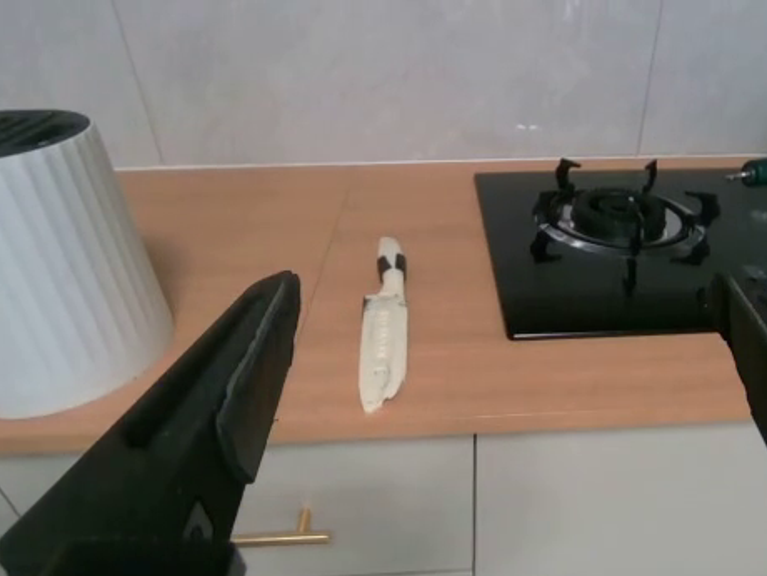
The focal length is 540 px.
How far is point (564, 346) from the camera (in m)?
0.467
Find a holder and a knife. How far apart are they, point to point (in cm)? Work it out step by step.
Holder: at (29, 251), depth ≈ 36.5 cm
Knife: at (382, 324), depth ≈ 46.7 cm
Difference across the image ≈ 23.2 cm
Depth difference = 46.7 - 36.5 = 10.2 cm
Straight-line distance = √(difference across the image² + depth difference²) = √(23.2² + 10.2²) = 25.3 cm
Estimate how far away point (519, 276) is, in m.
0.544
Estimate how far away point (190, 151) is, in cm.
87.6
